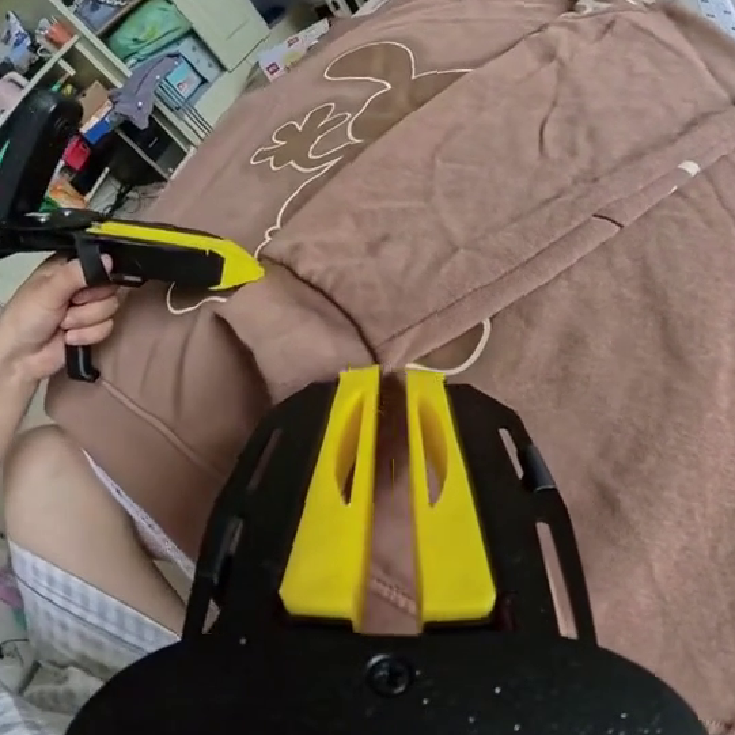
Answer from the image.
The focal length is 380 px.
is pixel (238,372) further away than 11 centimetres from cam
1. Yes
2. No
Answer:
1
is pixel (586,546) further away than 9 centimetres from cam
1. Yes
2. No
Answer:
1
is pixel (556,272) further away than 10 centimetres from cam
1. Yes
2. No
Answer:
1
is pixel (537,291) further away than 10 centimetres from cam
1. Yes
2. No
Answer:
1
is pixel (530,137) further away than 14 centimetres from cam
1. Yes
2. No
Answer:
1
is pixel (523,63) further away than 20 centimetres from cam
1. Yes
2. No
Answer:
1
